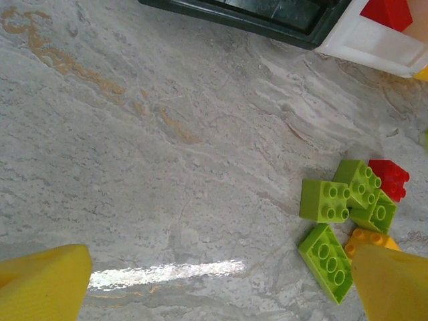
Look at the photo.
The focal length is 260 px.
Would you mind estimating how wide the loose green lego near (324,201) is? Round it. Write numbers in words.
=> Four centimetres.
